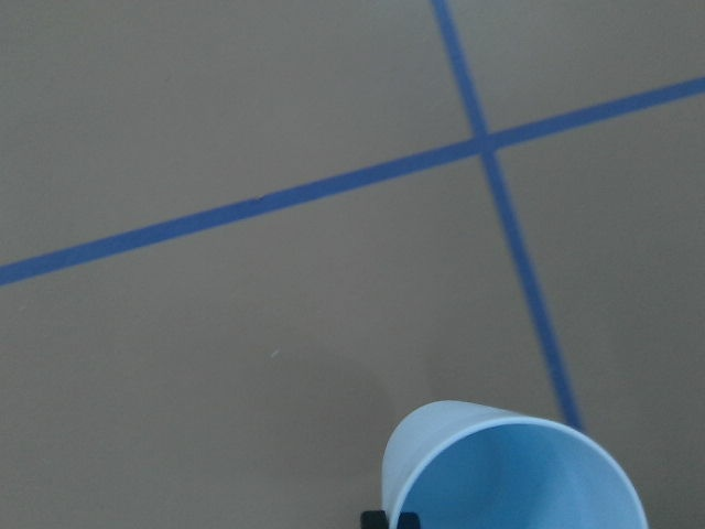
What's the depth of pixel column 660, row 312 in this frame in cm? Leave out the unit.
29
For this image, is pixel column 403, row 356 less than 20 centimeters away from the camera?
nope
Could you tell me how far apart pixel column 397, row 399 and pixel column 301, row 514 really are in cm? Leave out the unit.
8
